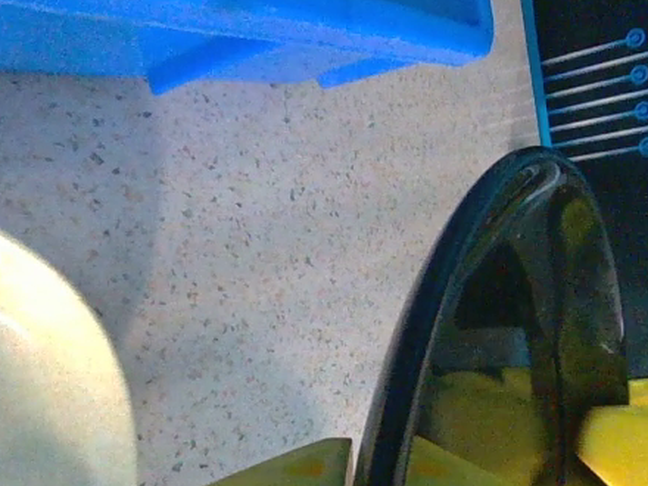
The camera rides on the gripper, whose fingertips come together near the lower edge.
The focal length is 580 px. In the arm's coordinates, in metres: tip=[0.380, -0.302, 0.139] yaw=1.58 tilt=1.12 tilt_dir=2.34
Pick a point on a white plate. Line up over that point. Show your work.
White plate: pixel (9, 439)
Going straight down, the gripper lands at: (9, 429)
Error right in the image ≈ 0.001 m
Error up in the image ≈ -0.003 m
Image right, in the arm's axes = (cos(yaw), sin(yaw)) = (cos(1.58), sin(1.58)) = (-0.009, 1.000)
Image up, in the arm's axes = (-sin(yaw), cos(yaw)) = (-1.000, -0.009)
Move = error right × image right + error up × image up = 0.001 × (-0.009, 1.000) + (-0.003) × (-1.000, -0.009) = (0.003, 0.001) m
Target = tip + move = (0.380, -0.302) + (0.003, 0.001) = (0.383, -0.301) m
Distance to move = √(0.003² + 0.001²) = 0.003 m
Lined up before the move (within 0.02 m)? 0.003 < 0.02, so yes
